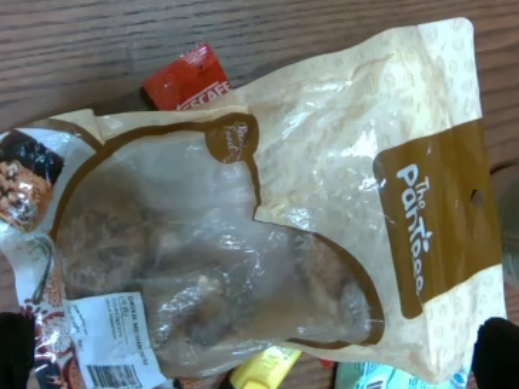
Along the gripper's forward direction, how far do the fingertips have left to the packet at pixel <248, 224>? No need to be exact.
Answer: 0.09 m
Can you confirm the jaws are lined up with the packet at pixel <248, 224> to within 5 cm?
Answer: yep
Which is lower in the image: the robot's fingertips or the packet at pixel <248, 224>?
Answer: the robot's fingertips
